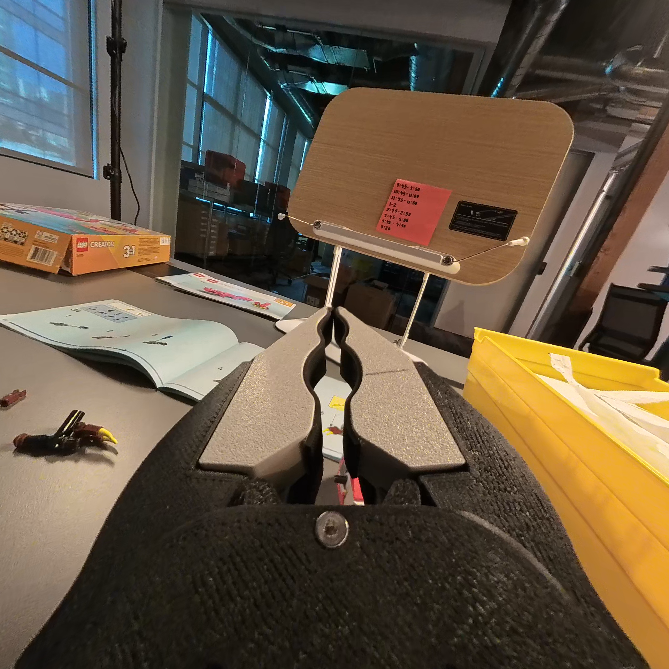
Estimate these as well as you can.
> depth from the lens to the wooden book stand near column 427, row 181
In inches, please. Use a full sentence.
From the viewpoint of this photo, the wooden book stand near column 427, row 181 is 15.0 inches away.
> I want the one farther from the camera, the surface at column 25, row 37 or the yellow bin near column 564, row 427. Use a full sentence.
For the surface at column 25, row 37 versus the yellow bin near column 564, row 427, the deeper object is the surface at column 25, row 37.
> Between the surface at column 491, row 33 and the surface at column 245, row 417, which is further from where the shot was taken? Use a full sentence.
Checking the surface at column 245, row 417 against the surface at column 491, row 33, the farther from the camera turns out to be the surface at column 491, row 33.
